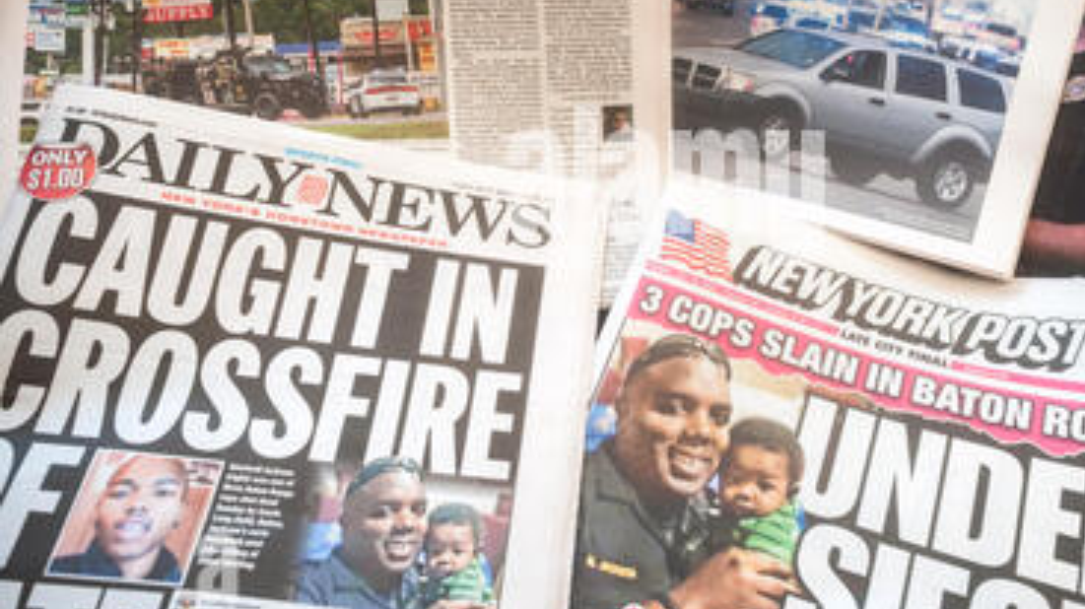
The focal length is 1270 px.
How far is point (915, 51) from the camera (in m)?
0.629
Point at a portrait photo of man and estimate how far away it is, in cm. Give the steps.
Location: (134, 518)
Opposite edges: (48, 572), (214, 465)
Apparent size = sqrt((214 - 48)**2 + (572 - 465)**2) = 197 px
Physical size ~ 8.2 cm
Depth = focal length * physical size / apparent size = 1270 * 8.2 / 197 = 52.9 cm
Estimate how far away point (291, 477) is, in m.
0.543
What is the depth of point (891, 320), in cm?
60.0
